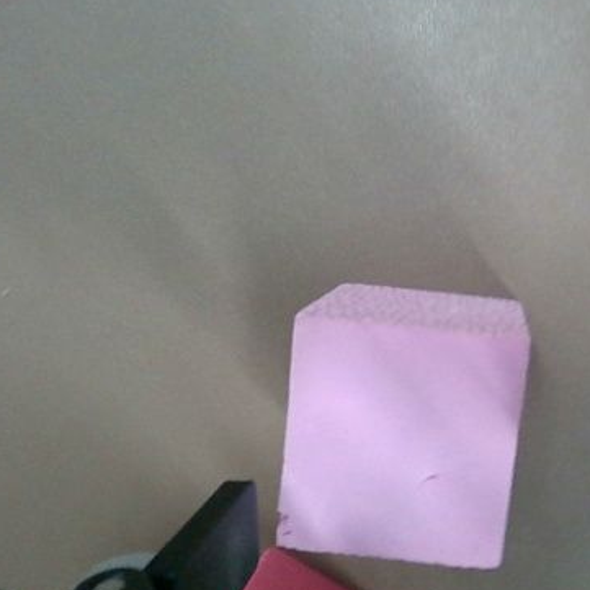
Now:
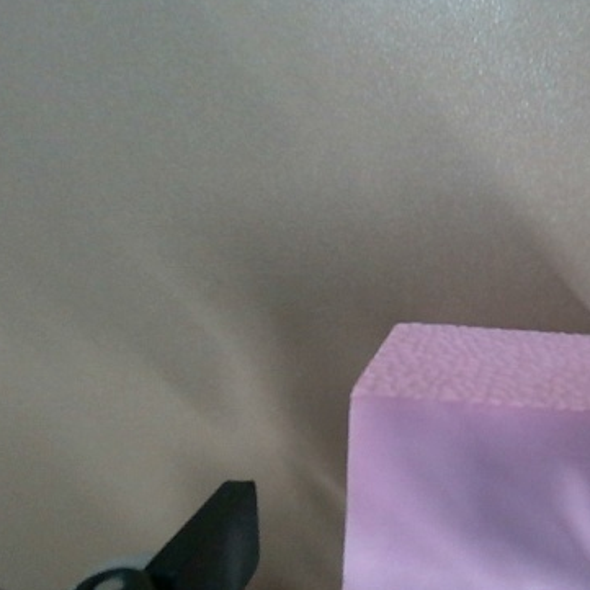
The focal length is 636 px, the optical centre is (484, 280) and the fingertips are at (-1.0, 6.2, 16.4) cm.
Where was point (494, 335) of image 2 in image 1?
[420, 294]
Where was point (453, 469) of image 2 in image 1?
[369, 375]
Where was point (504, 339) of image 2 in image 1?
[426, 296]
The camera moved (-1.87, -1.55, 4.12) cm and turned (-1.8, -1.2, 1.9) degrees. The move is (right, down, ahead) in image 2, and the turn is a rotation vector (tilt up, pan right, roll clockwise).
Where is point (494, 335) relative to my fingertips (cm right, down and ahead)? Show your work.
In image 1: (420, 294)
Lens distortion: small
With the camera's turn undone = (420, 294) rotated by (1.8, 1.2, -1.9) degrees = (434, 276)
Parallax in x = 434 - 494 = -60 px
Pixels from centre = 434 - 484 = -50 px
Depth = (focal length × move right - pixels from centre × move ahead) / parallax = (636 × (-1.87) - (-50) × 4.12) / (-60) = (-1189.32 - (-206)) / (-60) = -983.32 / (-60) = 16.4 cm
Right of the camera = (x - centre x) × depth / focal length = (494 - 484) × 16.4 / 636 = 0.3 cm
Down from the camera = (y - centre y) × depth / focal length = (335 - 280) × 16.4 / 636 = 1.4 cm
From the fingertips = (right, down, depth) - fingertips = (0.3, 1.4, 16.4) - (-1.0, 6.2, 16.4) = (1.3, -4.8, 0.0) cm
Between the fingers? no
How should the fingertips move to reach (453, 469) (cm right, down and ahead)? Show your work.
In image 1: (369, 375)
Lens distortion: small
With the camera's turn undone = (369, 375) rotated by (1.8, 1.2, -1.9) degrees = (386, 358)
Parallax in y = 358 - 469 = -111 px
Pixels from centre = 358 - 280 = 78 px
Depth = (focal length × move down - pixels from centre × move ahead) / parallax = (636 × (-1.55) - 78 × 4.12) / (-111) = (-985.8 - 321.36) / (-111) = -1307.16 / (-111) = 11.8 cm
Right of the camera = (x - centre x) × depth / focal length = (453 - 484) × 11.8 / 636 = -0.6 cm
Down from the camera = (y - centre y) × depth / focal length = (469 - 280) × 11.8 / 636 = 3.5 cm
From the fingertips = (right, down, depth) - fingertips = (-0.6, 3.5, 11.8) - (-1.0, 6.2, 16.4) = (0.4, -2.7, -4.6) cm
Between the fingers? no
